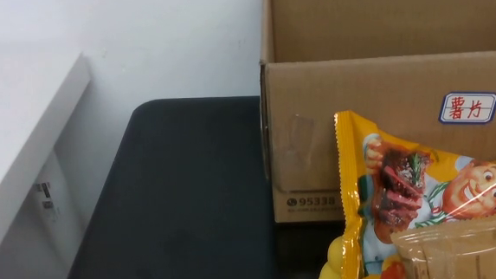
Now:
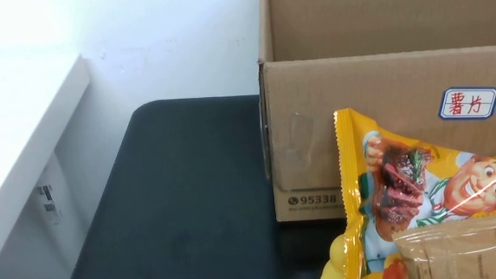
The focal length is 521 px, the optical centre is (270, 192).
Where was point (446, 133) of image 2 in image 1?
[445, 137]
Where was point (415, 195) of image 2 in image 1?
[414, 198]
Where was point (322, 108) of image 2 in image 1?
[323, 110]
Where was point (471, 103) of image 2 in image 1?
[471, 108]
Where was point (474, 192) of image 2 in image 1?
[473, 196]
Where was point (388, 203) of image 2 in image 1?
[387, 205]
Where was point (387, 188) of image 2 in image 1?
[386, 191]
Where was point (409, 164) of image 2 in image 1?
[408, 167]
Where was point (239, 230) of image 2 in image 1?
[237, 230]
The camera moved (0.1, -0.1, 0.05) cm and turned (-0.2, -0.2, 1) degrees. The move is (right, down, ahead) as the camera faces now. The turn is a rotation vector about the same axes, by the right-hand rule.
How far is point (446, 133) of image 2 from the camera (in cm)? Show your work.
Same point in image 1: (445, 137)
Lens distortion: small
Without the rotation = (445, 137) rotated by (0.2, 0.2, -1) degrees = (446, 132)
Shift in y = 132 - 133 = -1 px, too small to triangulate
Estimated depth ~ 38.3 cm
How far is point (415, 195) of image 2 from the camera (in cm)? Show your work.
Same point in image 1: (414, 198)
Lens distortion: small
Without the rotation = (414, 198) rotated by (0.2, 0.2, -1) degrees = (416, 194)
Shift in x = 416 - 415 = 1 px, too small to triangulate
Estimated depth ~ 31.7 cm
